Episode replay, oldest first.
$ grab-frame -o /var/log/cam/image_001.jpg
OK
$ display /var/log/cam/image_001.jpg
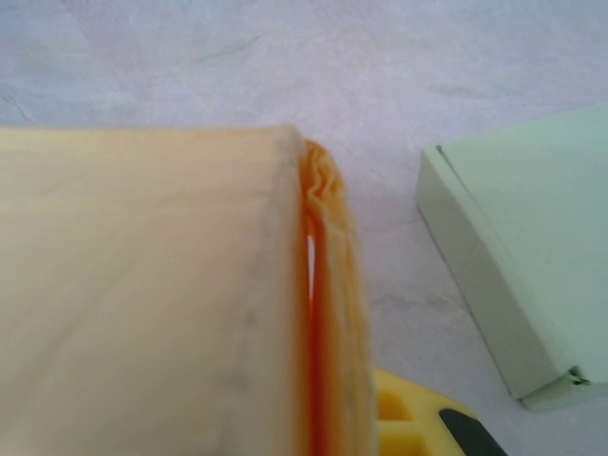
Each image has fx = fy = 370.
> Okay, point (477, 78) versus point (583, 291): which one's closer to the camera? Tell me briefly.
Point (583, 291) sits closer.
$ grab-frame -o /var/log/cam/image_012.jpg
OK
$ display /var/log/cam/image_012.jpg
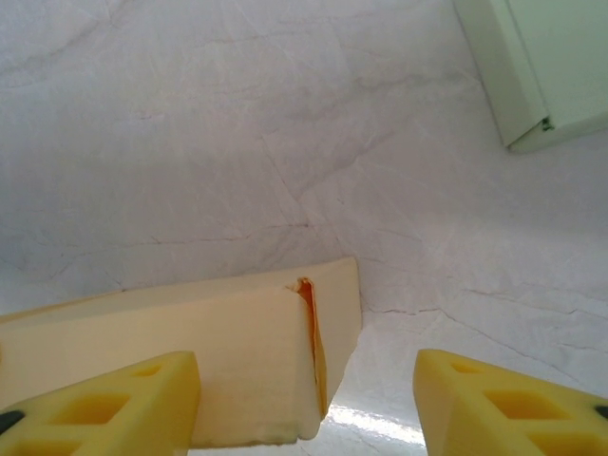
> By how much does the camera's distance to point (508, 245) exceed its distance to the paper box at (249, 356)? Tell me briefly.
Approximately 0.089 m.
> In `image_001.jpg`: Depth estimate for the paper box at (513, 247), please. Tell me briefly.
About 0.130 m.
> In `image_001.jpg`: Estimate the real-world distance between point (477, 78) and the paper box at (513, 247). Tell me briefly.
About 0.163 m apart.
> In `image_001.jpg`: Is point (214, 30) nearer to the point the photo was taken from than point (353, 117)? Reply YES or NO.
NO.
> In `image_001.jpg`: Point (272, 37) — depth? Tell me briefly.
Looks like 0.313 m.
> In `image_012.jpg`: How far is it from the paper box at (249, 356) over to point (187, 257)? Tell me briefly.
My estimate is 0.146 m.
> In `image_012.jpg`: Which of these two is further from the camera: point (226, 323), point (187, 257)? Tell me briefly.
The farther one is point (187, 257).
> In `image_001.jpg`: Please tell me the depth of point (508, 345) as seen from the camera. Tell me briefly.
About 0.133 m from the camera.
